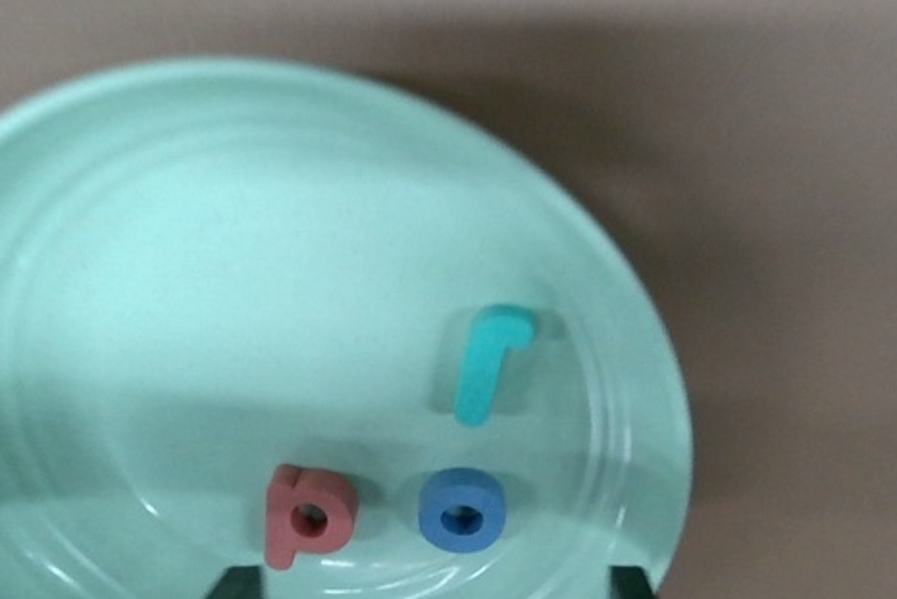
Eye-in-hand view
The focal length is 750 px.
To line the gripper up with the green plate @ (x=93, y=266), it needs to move 3.4 in left.
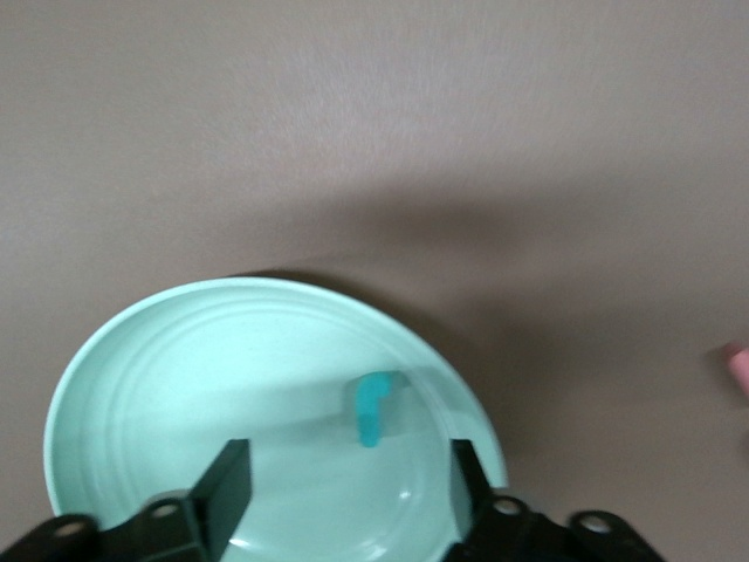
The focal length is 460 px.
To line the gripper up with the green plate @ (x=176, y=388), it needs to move 3.2 in left.
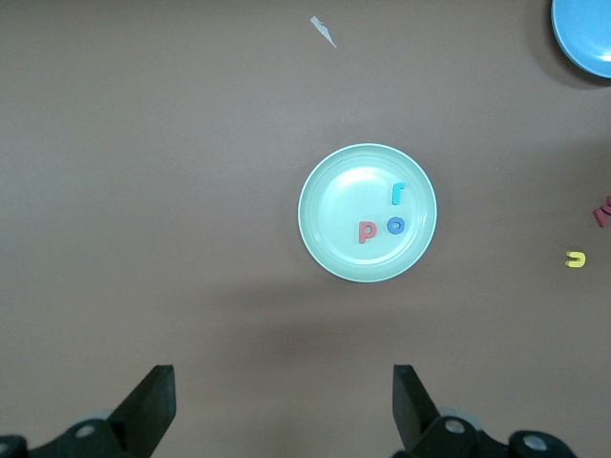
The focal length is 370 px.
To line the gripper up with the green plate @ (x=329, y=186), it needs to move 1.6 in right.
